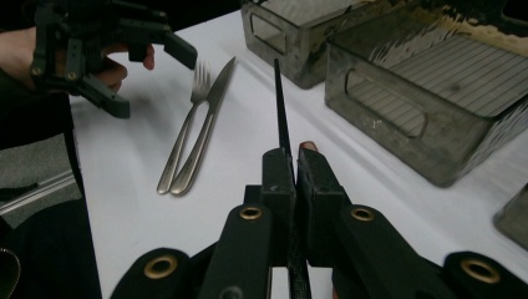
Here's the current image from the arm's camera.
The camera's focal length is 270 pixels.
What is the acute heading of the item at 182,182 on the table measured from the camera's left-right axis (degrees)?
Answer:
82 deg.
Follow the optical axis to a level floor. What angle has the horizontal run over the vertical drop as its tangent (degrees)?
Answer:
43 deg.
